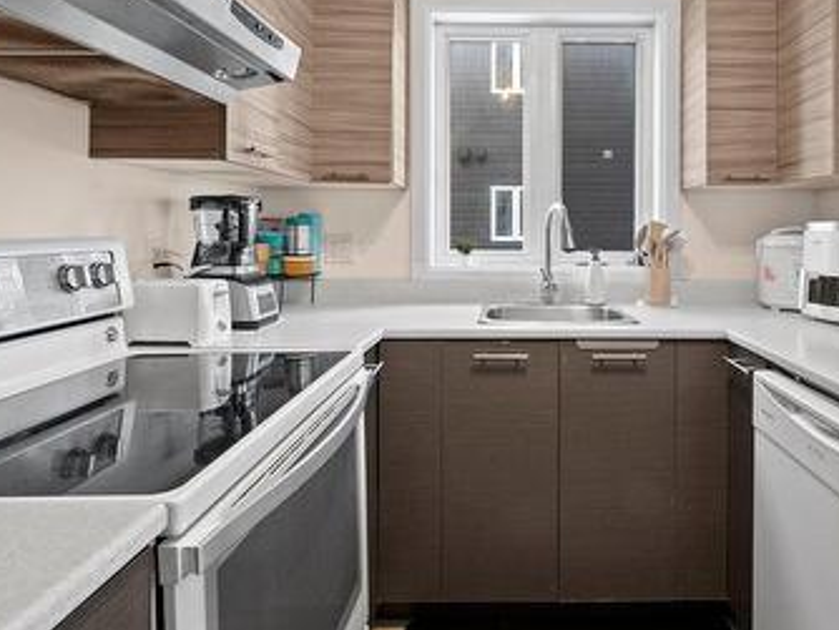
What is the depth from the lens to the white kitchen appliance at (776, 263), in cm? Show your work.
Edge pixels: (780, 227), (779, 310)
Physical size across the line of sight ≈ 29.6 cm
Size in pixels = sqrt((780 - 779)^2 + (310 - 227)^2) = 83 px
Focal length ≈ 680 px
Distance from the camera = focal length * physical size / size in pixels = 680 * 29.6 / 83 = 242.5 cm
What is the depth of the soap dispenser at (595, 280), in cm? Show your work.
Edge pixels: (596, 249), (596, 304)
Physical size across the line of sight ≈ 20.9 cm
Size in pixels = 304 - 249 = 55 px
Distance from the camera = focal length * physical size / size in pixels = 680 * 20.9 / 55 = 258.4 cm
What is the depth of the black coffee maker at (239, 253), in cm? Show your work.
Edge pixels: (215, 194), (242, 328)
Physical size across the line of sight ≈ 39.6 cm
Size in pixels = sqrt((242 - 215)^2 + (328 - 194)^2) = 137 px
Distance from the camera = focal length * physical size / size in pixels = 680 * 39.6 / 137 = 196.6 cm
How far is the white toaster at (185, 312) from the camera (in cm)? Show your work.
Edge pixels: (126, 312), (232, 316)
Physical size across the line of sight ≈ 25.0 cm
Size in pixels = sqrt((232 - 126)^2 + (316 - 312)^2) = 106 px
Distance from the camera = focal length * physical size / size in pixels = 680 * 25.0 / 106 = 160.4 cm
